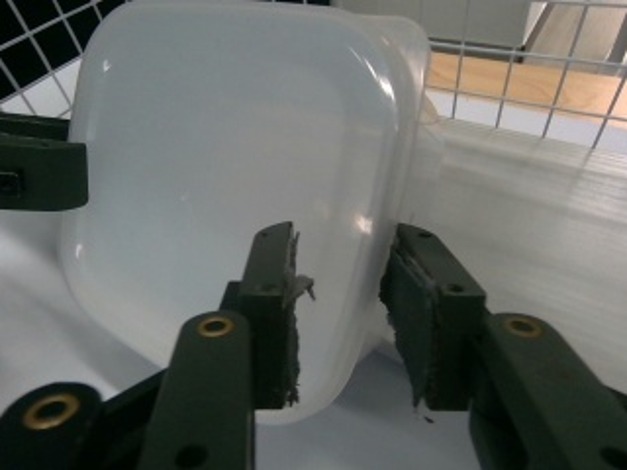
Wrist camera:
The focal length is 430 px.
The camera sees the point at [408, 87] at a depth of 3.7 inches.
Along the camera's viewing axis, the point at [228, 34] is 4.4 inches out.
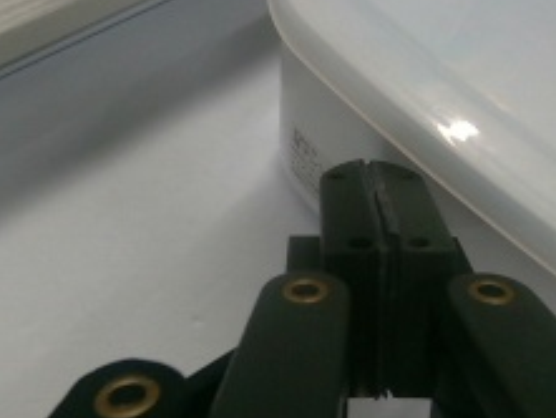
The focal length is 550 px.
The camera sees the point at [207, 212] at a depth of 6.0 inches.
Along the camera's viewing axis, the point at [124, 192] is 6.1 inches out.
